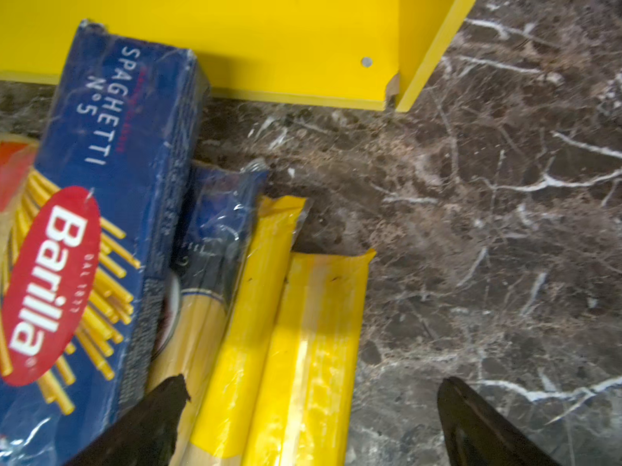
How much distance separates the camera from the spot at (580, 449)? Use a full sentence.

Relative to the camera, the spot at (580, 449) sits at a depth of 19.8 cm.

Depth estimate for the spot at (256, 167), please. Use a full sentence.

The estimated depth of the spot at (256, 167) from the camera is 18.0 cm.

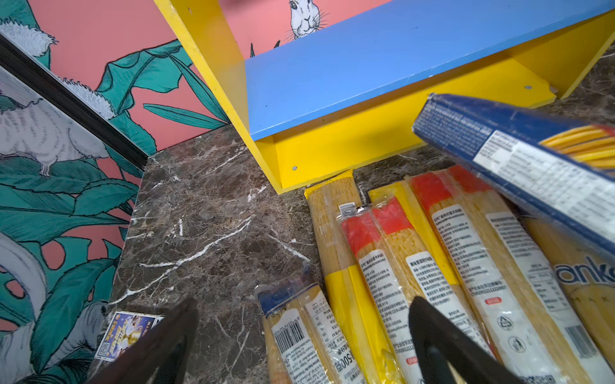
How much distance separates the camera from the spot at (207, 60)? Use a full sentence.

Relative to the camera, the spot at (207, 60) sits at a depth of 21.5 cm.

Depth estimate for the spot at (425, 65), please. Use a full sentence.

The estimated depth of the spot at (425, 65) from the camera is 27.0 cm.

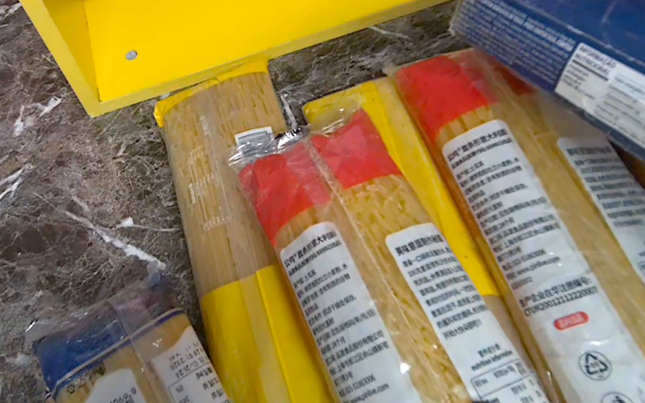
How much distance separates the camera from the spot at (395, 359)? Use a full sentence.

Relative to the camera, the spot at (395, 359) sits at a depth of 22.2 cm.

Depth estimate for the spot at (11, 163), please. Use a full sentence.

The estimated depth of the spot at (11, 163) from the camera is 32.2 cm.

